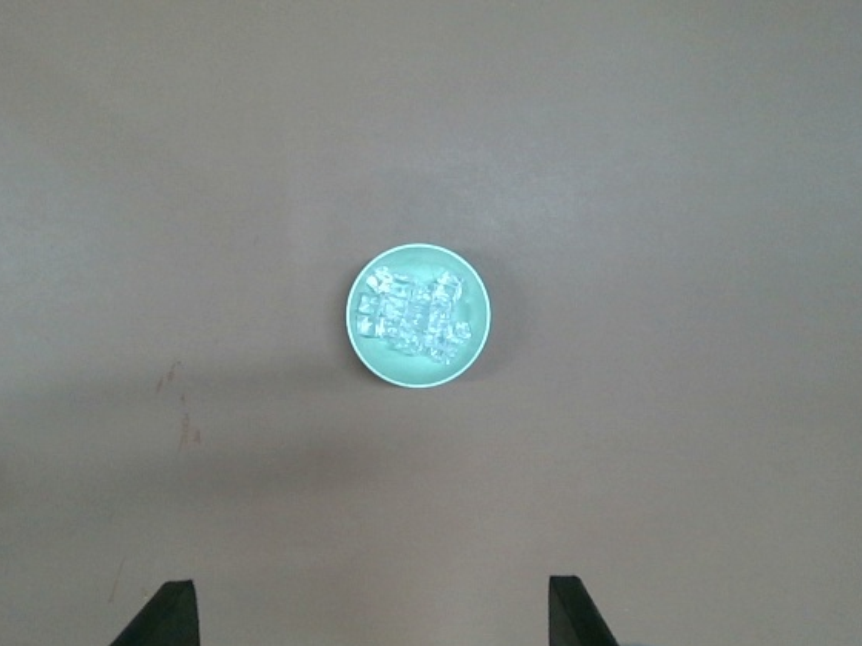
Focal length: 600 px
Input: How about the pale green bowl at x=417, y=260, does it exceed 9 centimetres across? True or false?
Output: True
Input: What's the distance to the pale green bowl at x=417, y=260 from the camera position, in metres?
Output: 0.581 metres
